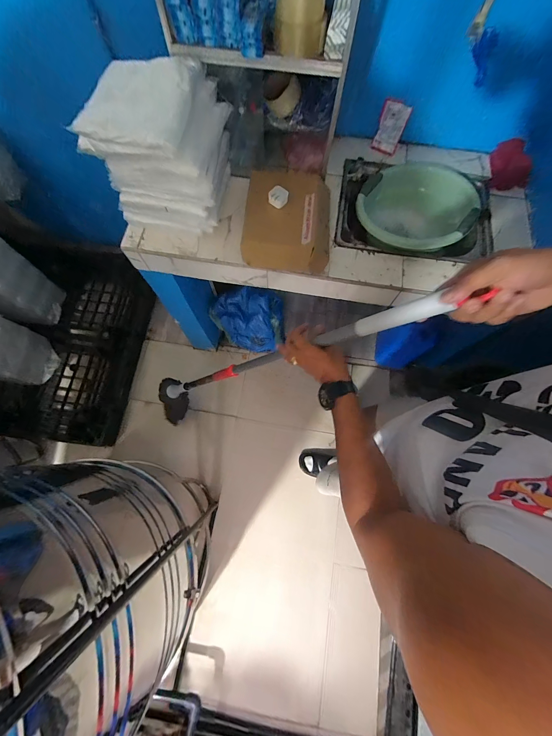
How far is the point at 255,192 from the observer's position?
2.464 feet

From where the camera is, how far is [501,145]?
3.028ft

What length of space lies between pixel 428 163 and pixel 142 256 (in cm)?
99.7

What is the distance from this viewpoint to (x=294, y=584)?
159.0cm

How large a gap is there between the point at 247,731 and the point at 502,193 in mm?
2168

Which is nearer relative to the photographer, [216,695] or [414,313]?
[414,313]

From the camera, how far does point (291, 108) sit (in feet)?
2.500

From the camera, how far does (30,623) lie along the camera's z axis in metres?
0.507

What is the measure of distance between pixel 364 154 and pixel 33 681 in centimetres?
141.9

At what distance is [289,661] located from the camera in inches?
50.74

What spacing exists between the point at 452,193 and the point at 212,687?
6.784ft

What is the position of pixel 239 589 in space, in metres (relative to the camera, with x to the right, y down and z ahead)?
(-0.189, 1.145, 1.447)

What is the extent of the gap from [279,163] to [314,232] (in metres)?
0.305

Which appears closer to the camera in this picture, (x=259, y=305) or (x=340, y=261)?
(x=340, y=261)

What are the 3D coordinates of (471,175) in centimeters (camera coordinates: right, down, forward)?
(65.6, -64.6, 93.9)

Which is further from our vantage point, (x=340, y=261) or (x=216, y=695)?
(x=216, y=695)

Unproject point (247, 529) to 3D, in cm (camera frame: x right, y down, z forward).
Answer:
(-17.2, 95.9, 166.8)

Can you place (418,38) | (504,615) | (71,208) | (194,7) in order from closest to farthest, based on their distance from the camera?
1. (504,615)
2. (194,7)
3. (418,38)
4. (71,208)

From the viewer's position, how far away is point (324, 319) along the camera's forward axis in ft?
5.768

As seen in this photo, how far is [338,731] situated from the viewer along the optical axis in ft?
3.700

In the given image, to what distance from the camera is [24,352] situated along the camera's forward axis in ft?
4.184

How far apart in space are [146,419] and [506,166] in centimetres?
181.3

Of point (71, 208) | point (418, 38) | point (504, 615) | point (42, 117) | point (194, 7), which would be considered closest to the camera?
point (504, 615)
